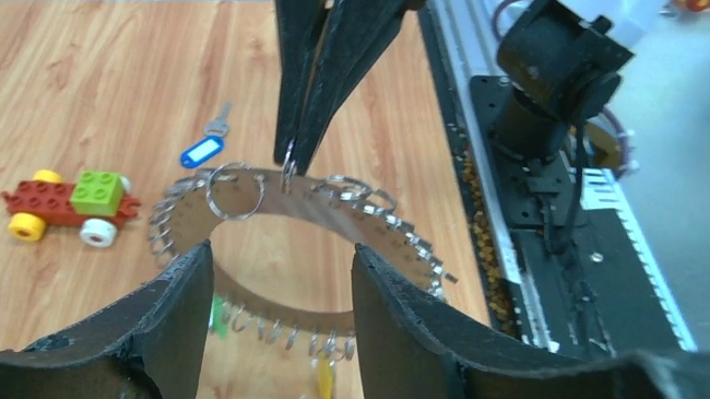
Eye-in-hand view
Query: Seen by the camera, which item is not farther right, the blue plastic tag located at (205, 149) or the yellow-tagged key located at (324, 374)?
[A] the blue plastic tag
[B] the yellow-tagged key
Result: [A] the blue plastic tag
Query: Measuring horizontal pixel position from the image's left edge, is the yellow-tagged key located at (324, 374) nearer to that edge than the blue plastic tag located at (205, 149)?
[A] yes
[B] no
Result: [B] no
Query: Sweeping upward from the bottom border of the picture, would the yellow-tagged key located at (324, 374) be reached before the blue plastic tag located at (205, 149)?
[A] no
[B] yes
Result: [B] yes
